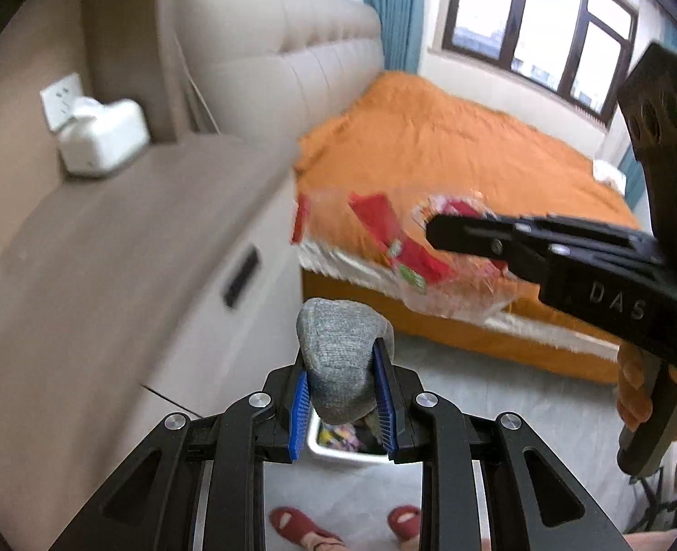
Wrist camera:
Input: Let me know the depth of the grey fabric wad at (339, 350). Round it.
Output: 10 centimeters or so.
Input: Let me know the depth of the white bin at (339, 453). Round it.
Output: 54 centimeters or so.
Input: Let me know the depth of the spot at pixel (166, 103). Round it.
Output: 30 centimeters or so.
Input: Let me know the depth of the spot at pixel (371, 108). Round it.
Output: 112 centimeters or so.
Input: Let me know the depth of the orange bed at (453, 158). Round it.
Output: 89 centimeters or so.
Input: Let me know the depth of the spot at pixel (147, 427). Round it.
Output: 17 centimeters or so.
